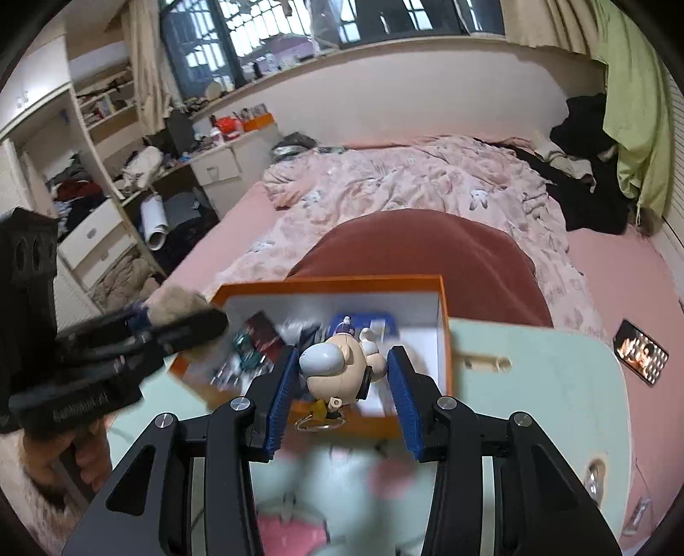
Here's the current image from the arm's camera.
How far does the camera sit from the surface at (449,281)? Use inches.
Roughly 10.7 in
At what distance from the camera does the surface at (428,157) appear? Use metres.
Roughly 0.816 m
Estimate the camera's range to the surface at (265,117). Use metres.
Roughly 1.263 m
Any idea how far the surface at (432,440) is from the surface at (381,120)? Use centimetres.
Roughly 139.4 cm
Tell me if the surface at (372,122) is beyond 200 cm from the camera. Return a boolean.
False
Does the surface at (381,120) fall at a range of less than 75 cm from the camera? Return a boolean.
False
